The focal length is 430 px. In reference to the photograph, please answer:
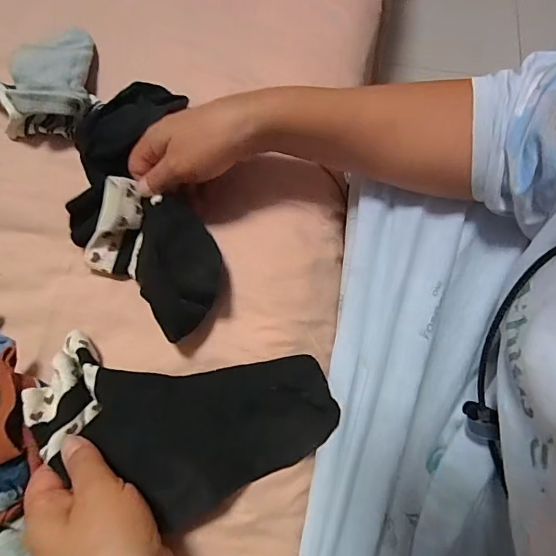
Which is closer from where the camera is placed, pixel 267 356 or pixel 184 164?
pixel 184 164

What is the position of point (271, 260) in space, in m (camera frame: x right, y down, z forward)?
(-0.006, -0.016, 0.361)

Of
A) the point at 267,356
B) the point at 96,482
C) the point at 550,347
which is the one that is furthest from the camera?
the point at 267,356

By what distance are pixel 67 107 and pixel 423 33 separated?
1693mm

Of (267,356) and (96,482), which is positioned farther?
(267,356)

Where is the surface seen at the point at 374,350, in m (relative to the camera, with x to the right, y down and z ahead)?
(0.078, 0.058, 0.359)

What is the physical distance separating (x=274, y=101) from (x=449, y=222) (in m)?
0.19

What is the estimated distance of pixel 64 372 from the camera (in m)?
0.30

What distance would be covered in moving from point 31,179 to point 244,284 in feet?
0.71

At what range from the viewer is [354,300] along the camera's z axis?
1.203ft

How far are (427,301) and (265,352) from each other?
0.14m

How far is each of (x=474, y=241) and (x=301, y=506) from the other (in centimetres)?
26.1

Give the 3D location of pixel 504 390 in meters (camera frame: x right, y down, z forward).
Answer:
(0.165, 0.080, 0.327)

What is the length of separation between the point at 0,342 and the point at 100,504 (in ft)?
0.55

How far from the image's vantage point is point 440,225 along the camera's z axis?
373 millimetres

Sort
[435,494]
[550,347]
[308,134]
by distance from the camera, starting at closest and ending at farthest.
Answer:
[550,347], [308,134], [435,494]

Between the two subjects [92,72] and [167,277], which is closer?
[167,277]

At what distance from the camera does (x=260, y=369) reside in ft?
1.08

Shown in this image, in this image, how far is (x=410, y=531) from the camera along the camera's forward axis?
362 mm

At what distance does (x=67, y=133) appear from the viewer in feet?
1.20

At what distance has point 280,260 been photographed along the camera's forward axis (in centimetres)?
36.4

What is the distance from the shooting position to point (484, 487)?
37.0 cm

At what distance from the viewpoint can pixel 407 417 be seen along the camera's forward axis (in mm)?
352
